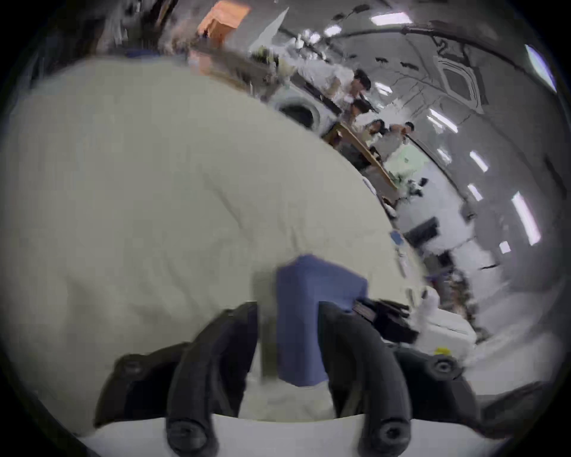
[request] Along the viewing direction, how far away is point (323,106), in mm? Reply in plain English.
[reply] 1155 mm, roughly.
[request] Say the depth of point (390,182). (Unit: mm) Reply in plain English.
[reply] Approximately 2012 mm.
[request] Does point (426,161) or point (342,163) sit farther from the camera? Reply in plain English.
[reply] Farther: point (426,161)
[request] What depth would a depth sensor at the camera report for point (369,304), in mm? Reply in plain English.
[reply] Close to 246 mm.
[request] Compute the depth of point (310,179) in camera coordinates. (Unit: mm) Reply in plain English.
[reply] Depth: 443 mm.
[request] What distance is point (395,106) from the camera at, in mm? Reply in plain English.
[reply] It's about 4489 mm away.
